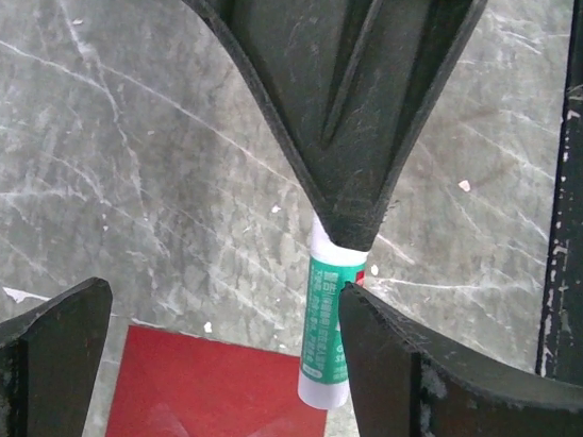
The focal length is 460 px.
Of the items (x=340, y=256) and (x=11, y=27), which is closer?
(x=340, y=256)

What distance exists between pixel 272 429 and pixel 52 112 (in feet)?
1.09

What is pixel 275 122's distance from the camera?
129mm

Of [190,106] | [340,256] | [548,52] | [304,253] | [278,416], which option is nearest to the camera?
[340,256]

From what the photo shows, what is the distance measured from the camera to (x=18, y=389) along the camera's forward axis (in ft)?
0.27

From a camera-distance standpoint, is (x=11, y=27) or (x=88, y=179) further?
(x=11, y=27)

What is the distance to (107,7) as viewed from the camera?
43.1 cm

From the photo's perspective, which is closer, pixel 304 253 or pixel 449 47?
pixel 449 47

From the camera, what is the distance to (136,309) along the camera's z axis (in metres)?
0.36

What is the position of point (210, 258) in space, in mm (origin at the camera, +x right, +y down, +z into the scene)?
(-68, 34, 376)

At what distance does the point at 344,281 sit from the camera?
155mm

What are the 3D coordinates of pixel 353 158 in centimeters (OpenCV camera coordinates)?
(1.7, -1.7, 13.6)

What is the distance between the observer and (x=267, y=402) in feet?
1.14

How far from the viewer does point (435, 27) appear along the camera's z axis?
121 mm

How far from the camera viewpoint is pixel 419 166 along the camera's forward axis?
0.41 metres

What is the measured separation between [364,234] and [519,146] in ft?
1.07

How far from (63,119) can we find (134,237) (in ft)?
0.43

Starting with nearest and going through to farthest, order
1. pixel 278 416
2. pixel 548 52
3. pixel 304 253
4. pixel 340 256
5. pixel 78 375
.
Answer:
pixel 78 375 → pixel 340 256 → pixel 278 416 → pixel 304 253 → pixel 548 52

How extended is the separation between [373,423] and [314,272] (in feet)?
0.19

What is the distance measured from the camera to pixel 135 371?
0.35m

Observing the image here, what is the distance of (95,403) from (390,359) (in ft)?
1.05

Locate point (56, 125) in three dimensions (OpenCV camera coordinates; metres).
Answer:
(-0.213, -0.084, 0.398)

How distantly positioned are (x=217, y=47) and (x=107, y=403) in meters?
0.32
